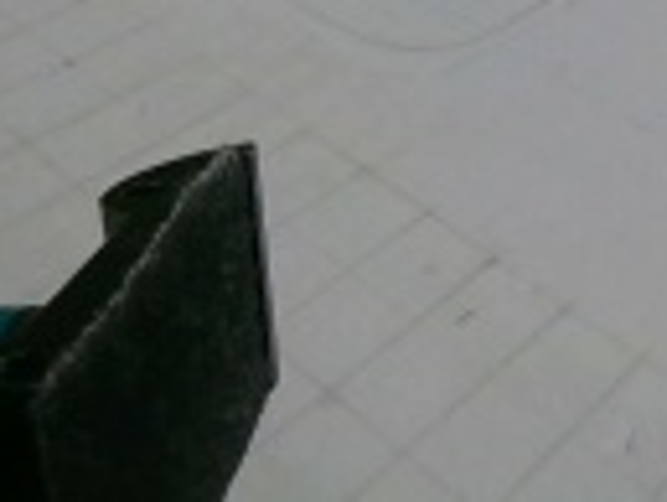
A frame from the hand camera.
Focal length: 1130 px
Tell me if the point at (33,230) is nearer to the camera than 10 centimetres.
no

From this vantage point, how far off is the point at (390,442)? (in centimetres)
20.8

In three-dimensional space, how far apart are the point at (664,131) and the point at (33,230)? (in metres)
0.144

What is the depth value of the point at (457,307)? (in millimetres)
229

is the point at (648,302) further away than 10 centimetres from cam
yes

